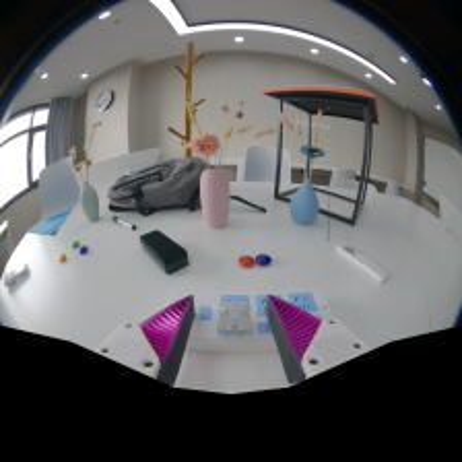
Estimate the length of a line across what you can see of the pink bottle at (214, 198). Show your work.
Real size ≈ 6.9 cm
Opposite edges: (201, 198), (227, 198)
Size in the image = 227 - 201 = 26 px
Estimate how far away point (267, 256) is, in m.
0.346
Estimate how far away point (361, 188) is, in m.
0.456
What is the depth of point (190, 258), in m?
0.361
